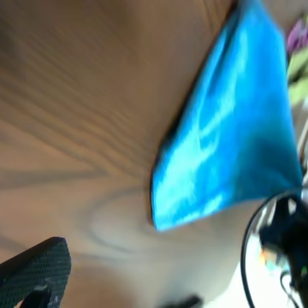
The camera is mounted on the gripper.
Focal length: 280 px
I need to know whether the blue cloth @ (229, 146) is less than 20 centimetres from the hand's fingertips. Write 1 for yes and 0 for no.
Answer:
0
